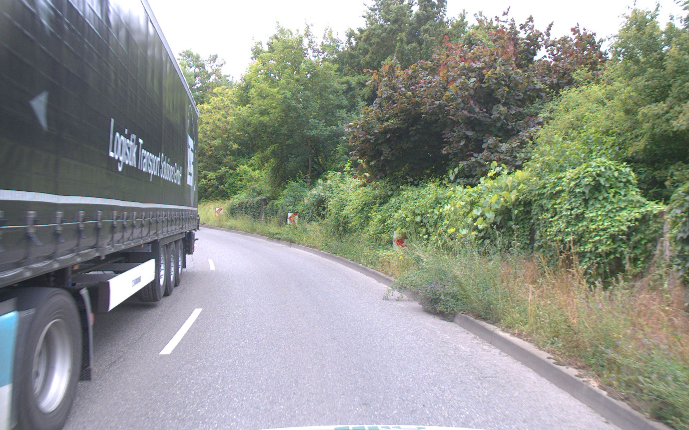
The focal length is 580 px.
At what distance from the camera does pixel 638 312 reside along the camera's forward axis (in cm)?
535

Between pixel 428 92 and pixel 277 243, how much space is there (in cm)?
1317

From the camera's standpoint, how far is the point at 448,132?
1353cm

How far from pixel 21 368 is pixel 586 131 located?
8.56 meters

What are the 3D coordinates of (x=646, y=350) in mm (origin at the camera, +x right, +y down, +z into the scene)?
(1999, 896, 3909)

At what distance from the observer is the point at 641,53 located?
25.9 feet

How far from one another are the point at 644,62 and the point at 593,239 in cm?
304

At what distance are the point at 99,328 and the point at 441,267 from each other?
5.52m

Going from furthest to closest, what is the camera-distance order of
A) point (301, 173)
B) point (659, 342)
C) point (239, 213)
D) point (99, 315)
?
point (239, 213) → point (301, 173) → point (99, 315) → point (659, 342)

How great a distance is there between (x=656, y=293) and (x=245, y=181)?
3841 cm

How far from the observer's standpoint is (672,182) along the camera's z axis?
7.67 metres

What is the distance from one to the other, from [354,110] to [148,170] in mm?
24633

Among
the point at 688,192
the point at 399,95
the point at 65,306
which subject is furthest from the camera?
the point at 399,95

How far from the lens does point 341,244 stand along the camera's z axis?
60.2 feet

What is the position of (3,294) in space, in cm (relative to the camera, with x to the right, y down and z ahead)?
(-159, 36, 266)

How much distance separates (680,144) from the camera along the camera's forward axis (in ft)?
25.8

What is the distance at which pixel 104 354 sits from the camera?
4.86 metres

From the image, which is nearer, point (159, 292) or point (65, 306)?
point (65, 306)

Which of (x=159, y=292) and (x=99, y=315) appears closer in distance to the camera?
(x=99, y=315)

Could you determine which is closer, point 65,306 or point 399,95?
point 65,306

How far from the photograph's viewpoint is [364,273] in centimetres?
1456

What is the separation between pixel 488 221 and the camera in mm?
10003

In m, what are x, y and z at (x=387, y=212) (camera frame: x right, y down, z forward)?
(1.03, 0.02, 15.87)
